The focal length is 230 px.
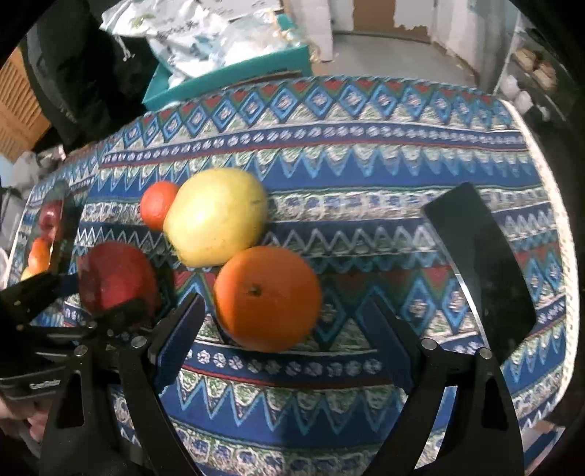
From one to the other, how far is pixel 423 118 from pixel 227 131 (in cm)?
21.3

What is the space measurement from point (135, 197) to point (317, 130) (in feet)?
0.68

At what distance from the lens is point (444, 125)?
17.6 cm

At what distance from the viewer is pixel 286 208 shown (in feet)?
0.62

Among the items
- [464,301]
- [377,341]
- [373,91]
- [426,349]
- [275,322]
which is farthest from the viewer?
[373,91]

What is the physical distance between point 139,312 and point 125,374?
0.295 ft

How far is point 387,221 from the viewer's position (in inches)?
6.64

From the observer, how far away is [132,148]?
234 mm

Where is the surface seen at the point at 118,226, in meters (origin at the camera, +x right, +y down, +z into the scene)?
(-0.180, -0.011, 0.198)

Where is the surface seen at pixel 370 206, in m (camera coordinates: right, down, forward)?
(0.072, -0.025, 0.176)

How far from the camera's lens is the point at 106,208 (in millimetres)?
204

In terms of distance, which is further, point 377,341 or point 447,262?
point 447,262

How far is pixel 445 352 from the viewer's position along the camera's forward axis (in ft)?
0.20

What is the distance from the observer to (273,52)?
0.30 m

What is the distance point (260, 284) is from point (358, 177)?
0.428 feet

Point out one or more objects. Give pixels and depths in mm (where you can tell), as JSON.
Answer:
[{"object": "red apple", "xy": [114, 279], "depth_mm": 124}, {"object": "black flat board", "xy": [487, 275]}, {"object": "orange", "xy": [267, 297], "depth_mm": 111}]

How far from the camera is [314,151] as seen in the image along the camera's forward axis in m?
0.20

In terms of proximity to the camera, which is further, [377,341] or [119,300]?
[119,300]
